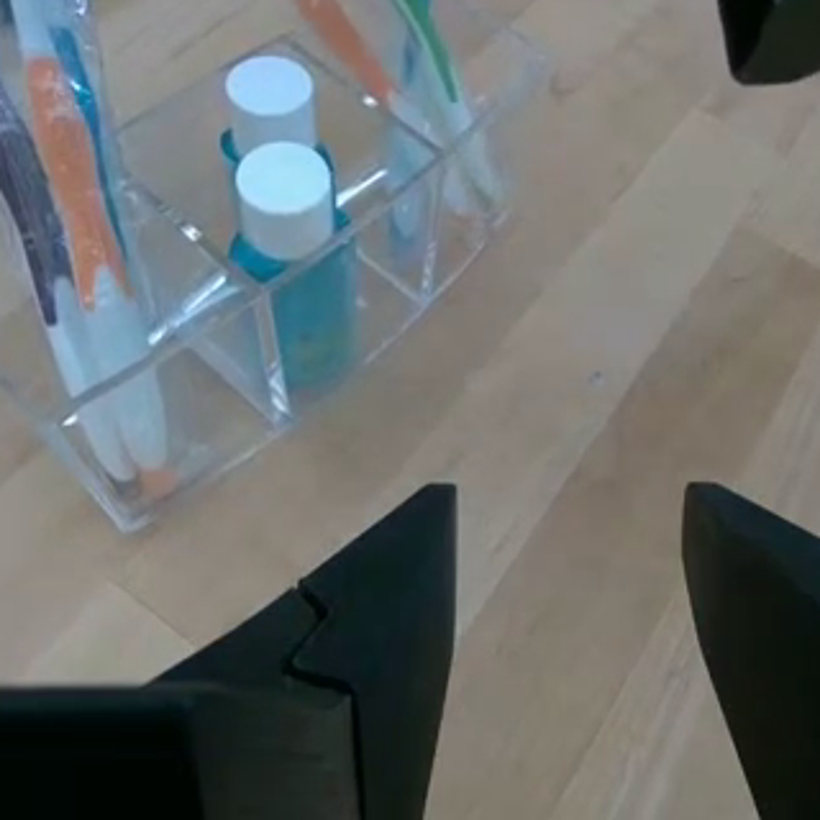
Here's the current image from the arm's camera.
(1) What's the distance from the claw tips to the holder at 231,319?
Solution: 12.9cm.
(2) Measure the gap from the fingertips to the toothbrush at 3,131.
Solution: 16.1cm.
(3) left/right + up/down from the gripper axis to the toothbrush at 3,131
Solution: Left by 12.1cm; up by 4.2cm.
